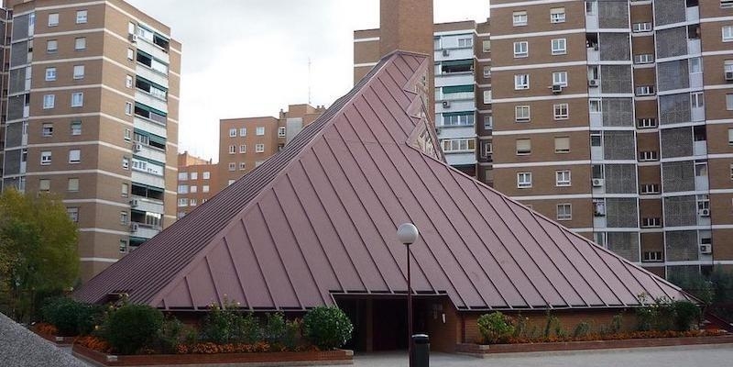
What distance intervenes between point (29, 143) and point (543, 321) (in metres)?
52.7

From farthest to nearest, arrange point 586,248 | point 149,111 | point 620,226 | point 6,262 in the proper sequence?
point 149,111 > point 620,226 > point 6,262 > point 586,248

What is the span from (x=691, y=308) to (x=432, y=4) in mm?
22366

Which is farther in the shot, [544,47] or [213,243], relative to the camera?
[544,47]

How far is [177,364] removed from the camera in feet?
66.3

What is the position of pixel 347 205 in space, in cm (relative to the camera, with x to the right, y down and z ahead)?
(-64, 77, 2712)

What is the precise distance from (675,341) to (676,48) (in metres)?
34.9

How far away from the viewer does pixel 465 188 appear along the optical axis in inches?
1179

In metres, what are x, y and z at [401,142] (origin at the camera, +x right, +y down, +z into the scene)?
(1.40, -1.62, 31.55)

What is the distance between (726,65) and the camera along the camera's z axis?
5372cm

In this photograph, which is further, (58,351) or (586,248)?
(586,248)

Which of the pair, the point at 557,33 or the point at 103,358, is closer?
the point at 103,358

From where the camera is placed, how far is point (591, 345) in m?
25.1

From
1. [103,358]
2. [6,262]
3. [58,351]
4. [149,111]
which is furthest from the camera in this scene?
[149,111]

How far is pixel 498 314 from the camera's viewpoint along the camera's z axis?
2402 centimetres

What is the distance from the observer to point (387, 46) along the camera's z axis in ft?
138

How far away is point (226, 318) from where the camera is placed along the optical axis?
21.4 meters

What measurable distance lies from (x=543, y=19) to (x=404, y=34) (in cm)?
2002

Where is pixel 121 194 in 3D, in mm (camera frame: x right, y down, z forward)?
(-20195, 868, 65500)

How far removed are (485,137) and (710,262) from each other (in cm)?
2369

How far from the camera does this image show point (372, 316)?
26.7m

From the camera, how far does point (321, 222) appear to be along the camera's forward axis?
2608cm

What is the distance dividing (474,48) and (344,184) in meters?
47.2
